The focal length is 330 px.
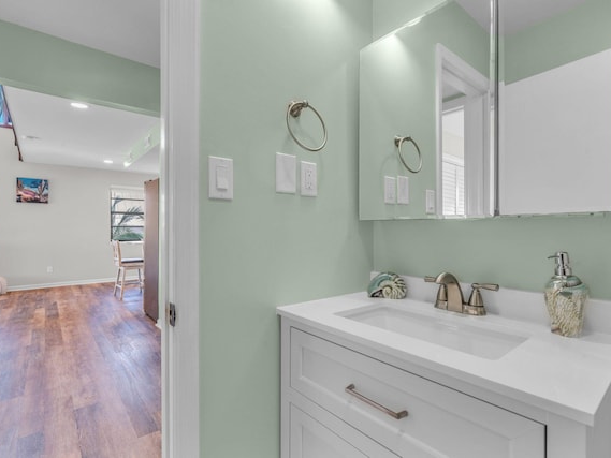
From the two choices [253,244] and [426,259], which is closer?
[253,244]

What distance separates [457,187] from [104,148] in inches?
221

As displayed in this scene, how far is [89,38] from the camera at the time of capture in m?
2.43

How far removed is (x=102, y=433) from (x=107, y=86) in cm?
249

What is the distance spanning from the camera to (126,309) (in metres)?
4.73

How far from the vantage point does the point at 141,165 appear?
6166 millimetres

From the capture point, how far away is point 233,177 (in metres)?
1.02

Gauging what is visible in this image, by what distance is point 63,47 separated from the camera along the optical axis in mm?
2458

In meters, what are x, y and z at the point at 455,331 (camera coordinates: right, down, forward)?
(0.46, 0.32, 0.99)

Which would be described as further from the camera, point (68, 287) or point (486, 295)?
point (68, 287)

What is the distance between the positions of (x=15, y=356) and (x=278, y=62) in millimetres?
3577

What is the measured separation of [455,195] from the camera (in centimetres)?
113

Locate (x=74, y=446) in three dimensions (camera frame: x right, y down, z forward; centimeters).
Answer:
(-125, 118, 178)

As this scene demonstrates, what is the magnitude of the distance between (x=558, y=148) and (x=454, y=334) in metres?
0.62

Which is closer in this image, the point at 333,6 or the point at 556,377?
the point at 556,377

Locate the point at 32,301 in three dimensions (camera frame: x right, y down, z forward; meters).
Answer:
(-4.25, 1.14, 5.16)

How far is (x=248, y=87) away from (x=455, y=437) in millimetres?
1087

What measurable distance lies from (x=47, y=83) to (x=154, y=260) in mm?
2314

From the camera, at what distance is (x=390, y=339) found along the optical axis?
2.59 ft

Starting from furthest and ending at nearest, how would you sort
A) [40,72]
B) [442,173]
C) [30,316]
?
[30,316] > [40,72] > [442,173]

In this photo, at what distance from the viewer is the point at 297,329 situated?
41.1 inches

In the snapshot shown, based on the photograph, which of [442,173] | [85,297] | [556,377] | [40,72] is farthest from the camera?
[85,297]

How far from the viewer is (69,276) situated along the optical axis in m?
6.66
